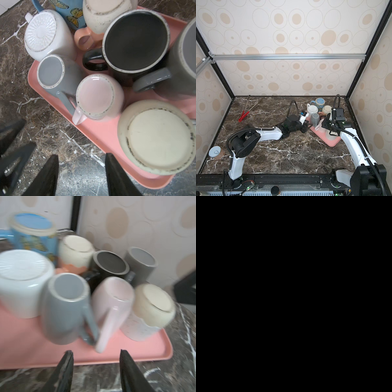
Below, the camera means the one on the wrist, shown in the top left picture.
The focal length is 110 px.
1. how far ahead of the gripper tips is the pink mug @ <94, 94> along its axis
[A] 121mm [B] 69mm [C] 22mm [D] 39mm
B
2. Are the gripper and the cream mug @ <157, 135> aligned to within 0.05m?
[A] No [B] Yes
A
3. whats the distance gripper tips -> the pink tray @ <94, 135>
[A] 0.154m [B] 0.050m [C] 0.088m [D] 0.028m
A
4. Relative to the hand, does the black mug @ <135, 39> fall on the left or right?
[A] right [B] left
A
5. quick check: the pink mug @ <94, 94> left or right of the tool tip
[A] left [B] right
B
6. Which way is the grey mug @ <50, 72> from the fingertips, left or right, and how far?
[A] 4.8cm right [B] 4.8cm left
B
